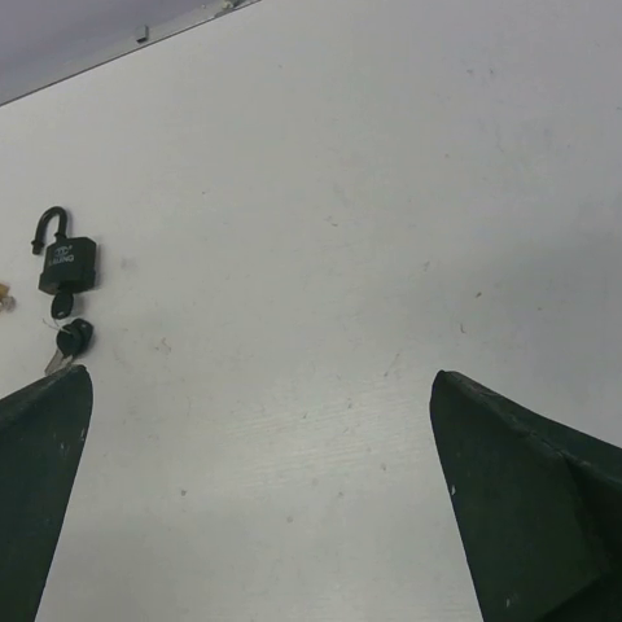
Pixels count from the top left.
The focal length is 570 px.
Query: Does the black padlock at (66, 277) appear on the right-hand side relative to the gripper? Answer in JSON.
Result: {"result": false}
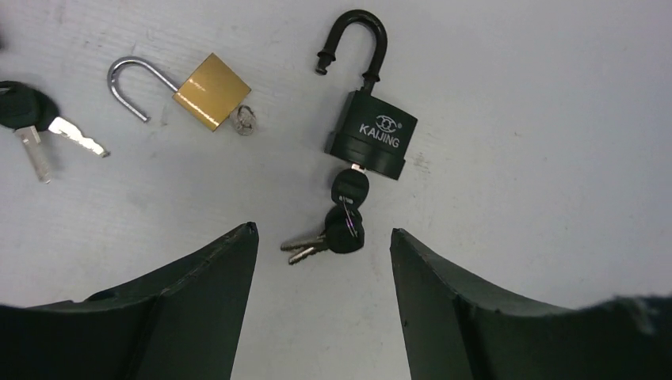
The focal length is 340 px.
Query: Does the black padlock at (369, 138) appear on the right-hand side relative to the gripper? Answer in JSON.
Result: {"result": true}
